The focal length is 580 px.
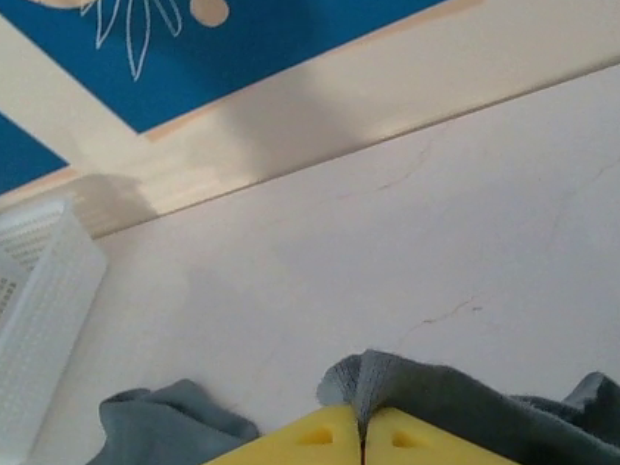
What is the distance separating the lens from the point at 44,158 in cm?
74.8

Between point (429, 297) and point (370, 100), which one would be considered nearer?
point (429, 297)

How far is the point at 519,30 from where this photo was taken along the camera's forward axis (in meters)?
0.493

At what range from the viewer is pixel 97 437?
625 mm

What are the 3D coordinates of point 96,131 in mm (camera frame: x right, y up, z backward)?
(-246, 117, -691)

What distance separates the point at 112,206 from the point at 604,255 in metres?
0.631

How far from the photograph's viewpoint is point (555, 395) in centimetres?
37.8

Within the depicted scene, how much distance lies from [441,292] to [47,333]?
474mm

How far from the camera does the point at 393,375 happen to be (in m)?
0.089

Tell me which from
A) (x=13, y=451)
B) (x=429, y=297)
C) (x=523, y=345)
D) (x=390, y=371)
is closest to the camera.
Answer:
(x=390, y=371)

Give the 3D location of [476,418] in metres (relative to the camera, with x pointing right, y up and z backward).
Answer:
(0.029, -0.033, -0.099)

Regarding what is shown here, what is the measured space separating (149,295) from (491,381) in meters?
0.450

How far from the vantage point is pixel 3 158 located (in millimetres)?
759

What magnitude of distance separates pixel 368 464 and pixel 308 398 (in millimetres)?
438

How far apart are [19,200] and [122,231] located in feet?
0.479

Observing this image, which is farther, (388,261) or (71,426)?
(71,426)

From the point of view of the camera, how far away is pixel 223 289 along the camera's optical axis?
0.643m

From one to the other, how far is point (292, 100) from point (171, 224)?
27.1cm

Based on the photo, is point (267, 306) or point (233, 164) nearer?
point (267, 306)

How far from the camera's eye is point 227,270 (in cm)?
65.9

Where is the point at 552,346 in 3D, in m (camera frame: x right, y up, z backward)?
(0.172, -0.081, -0.397)

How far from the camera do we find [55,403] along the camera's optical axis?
70.3 cm

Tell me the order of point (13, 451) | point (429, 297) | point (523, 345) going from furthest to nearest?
point (13, 451) > point (429, 297) > point (523, 345)
